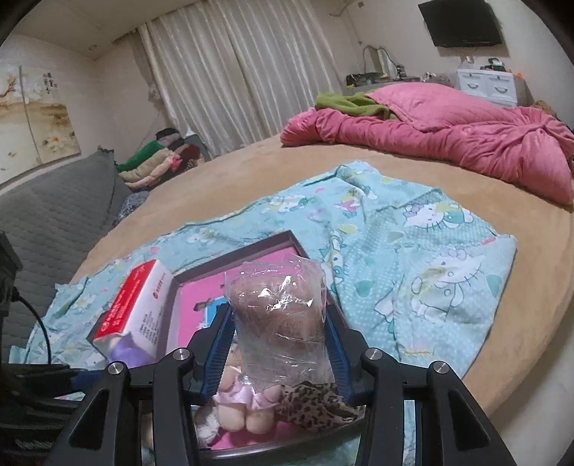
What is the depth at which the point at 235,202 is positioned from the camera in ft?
2.227

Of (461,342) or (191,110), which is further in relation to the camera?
(191,110)

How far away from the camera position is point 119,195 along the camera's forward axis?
142.5 centimetres

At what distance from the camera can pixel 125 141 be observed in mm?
2211

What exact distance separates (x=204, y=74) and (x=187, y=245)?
2637mm

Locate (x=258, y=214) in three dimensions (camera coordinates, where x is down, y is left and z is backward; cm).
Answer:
(-4.6, 6.9, -56.5)

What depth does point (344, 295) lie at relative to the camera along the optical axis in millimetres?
260

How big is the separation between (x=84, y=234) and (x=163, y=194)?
0.549 m

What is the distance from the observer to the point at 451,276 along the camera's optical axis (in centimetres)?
22.3

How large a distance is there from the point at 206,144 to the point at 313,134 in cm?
203.7

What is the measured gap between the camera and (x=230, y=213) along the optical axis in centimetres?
62.0

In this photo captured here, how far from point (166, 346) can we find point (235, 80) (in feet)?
9.595

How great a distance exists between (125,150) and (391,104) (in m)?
2.856

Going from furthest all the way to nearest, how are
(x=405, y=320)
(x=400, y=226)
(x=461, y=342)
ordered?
1. (x=400, y=226)
2. (x=405, y=320)
3. (x=461, y=342)

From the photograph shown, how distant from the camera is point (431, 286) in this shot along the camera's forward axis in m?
0.228

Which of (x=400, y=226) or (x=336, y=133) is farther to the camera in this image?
(x=336, y=133)

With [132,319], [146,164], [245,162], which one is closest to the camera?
[132,319]

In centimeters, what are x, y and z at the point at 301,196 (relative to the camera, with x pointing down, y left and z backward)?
(-9.0, -3.6, -56.6)

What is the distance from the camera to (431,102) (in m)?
0.635

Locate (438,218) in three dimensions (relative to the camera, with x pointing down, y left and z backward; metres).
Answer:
(-0.028, -0.241, -0.314)

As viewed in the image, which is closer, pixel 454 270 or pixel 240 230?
pixel 454 270

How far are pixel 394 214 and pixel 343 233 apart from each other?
0.308 feet

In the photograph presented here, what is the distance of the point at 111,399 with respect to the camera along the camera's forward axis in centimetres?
3.9
